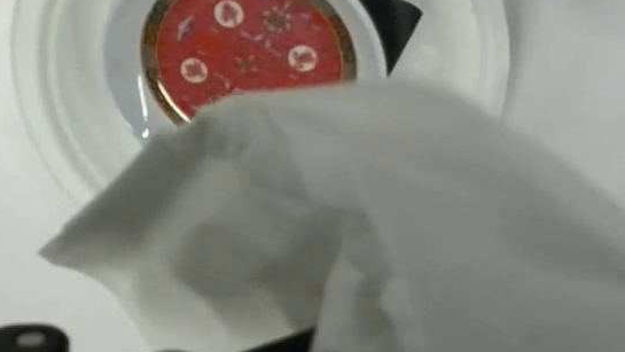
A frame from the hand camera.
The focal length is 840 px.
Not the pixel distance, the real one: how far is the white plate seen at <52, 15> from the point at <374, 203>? 16.2 cm
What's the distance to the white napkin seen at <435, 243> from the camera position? 13.3 cm
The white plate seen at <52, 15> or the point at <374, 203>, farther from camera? The white plate seen at <52, 15>
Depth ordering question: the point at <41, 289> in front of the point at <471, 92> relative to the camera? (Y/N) N
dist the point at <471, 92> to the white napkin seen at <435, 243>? 13.8 cm
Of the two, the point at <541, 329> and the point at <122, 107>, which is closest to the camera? The point at <541, 329>
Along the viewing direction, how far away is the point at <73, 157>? 28.8 cm
